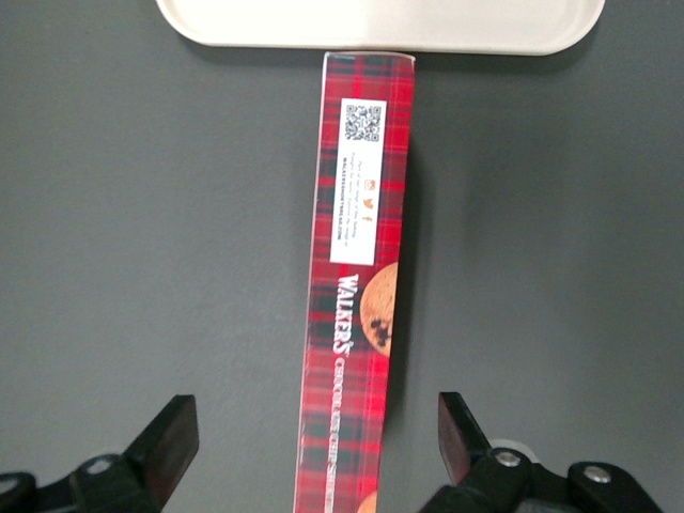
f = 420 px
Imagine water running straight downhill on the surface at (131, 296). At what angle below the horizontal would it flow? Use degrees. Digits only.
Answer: 0
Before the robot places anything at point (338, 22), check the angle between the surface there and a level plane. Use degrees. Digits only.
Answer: 1
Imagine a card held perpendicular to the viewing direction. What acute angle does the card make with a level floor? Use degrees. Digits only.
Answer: 6
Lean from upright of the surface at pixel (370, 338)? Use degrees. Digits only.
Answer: 89
